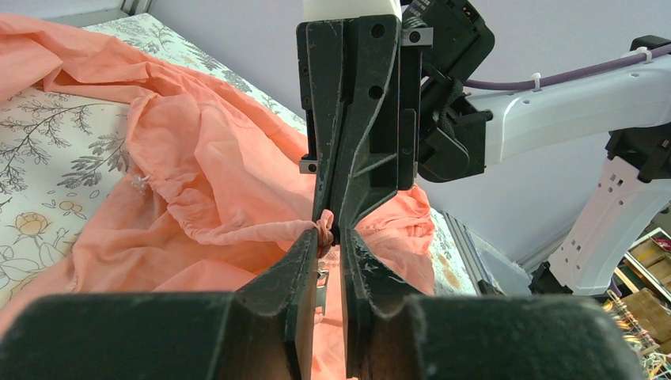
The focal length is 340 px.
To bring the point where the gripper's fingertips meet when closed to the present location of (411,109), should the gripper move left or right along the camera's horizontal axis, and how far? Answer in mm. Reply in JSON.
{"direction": "right", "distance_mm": 44}

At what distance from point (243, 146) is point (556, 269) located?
463 millimetres

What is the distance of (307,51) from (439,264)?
0.489 meters

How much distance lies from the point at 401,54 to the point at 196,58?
0.479 m

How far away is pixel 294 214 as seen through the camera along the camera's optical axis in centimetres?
33.3

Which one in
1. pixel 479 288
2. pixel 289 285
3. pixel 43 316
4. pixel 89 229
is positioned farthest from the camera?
pixel 479 288

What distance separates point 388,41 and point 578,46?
0.632 meters

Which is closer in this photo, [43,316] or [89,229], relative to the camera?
[43,316]

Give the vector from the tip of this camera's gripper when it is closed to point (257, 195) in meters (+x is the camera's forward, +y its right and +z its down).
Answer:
(0.168, -0.072, -0.017)

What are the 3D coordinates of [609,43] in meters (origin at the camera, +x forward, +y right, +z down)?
(0.607, 0.492, -0.270)

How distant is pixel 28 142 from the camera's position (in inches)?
10.33

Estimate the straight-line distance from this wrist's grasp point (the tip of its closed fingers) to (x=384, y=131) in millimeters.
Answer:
73

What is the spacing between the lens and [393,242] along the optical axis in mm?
488

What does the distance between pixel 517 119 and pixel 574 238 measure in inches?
10.11

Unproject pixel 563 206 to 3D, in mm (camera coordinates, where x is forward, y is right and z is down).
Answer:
(805, 542, 30)

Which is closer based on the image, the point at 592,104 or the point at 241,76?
the point at 592,104

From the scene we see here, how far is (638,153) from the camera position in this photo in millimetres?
356

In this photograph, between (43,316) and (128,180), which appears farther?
(128,180)

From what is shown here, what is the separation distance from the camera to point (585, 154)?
730 mm

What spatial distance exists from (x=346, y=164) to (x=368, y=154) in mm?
24

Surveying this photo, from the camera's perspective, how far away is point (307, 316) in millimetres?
86

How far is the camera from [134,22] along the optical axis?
20.23 inches

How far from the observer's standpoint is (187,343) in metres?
0.030

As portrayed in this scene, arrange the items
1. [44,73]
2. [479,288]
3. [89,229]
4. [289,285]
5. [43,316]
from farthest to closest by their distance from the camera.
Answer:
[479,288] → [44,73] → [89,229] → [289,285] → [43,316]

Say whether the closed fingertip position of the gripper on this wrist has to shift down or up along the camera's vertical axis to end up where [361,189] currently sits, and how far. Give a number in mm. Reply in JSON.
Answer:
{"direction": "up", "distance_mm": 21}

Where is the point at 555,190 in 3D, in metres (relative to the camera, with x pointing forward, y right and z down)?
(0.782, 0.507, -0.008)

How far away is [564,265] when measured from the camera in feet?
1.535
